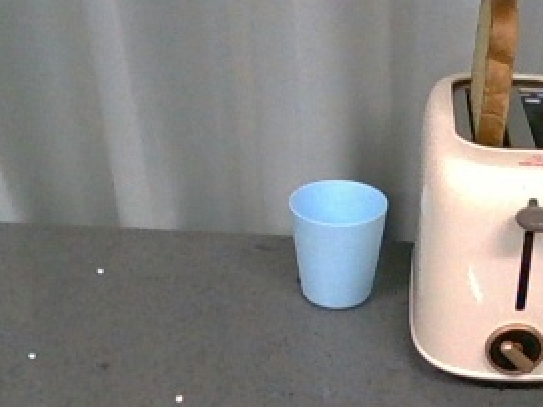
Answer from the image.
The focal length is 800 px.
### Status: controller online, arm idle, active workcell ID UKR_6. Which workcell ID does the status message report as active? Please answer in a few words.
Workcell ID UKR_6

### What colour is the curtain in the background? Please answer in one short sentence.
The curtain is grey.

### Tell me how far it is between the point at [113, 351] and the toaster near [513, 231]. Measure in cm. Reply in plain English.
About 31.2 cm.

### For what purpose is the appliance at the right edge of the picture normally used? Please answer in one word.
Toasting

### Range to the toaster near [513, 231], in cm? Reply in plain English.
47.9 cm.

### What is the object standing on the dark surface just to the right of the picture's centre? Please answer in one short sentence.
It is a cup.

